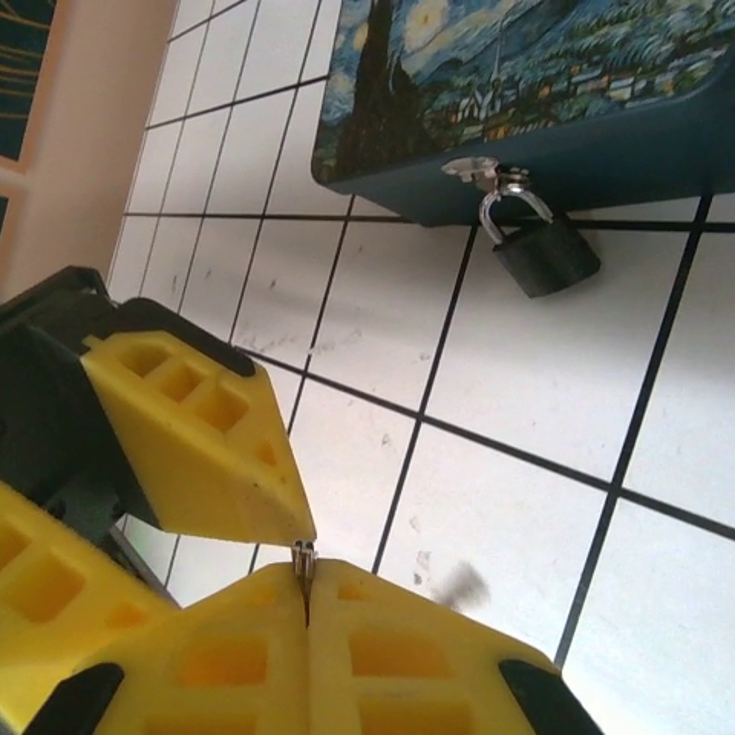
Query: Where should a robot be, left or right of the blue painted rectangular tin at (538, 78), to pull it away from the side edge of the picture it's nearest?
Result: left
Query: If you ran np.flipud on the photo, which side would the small dark padlock at (541, 253) appear on, left or right?
Result: right
